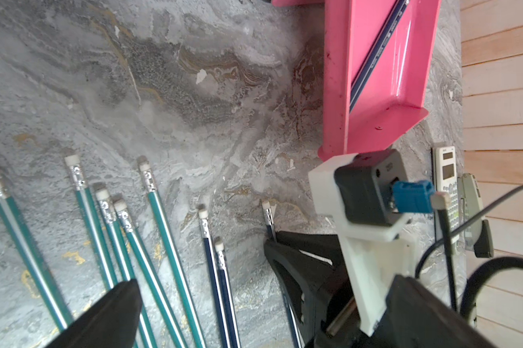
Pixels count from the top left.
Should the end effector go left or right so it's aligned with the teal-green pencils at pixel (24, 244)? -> left
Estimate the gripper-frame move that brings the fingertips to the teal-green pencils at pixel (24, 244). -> 0.125 metres to the left; 0.021 metres down; 0.038 metres forward
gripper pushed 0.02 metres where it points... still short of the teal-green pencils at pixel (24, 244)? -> Yes
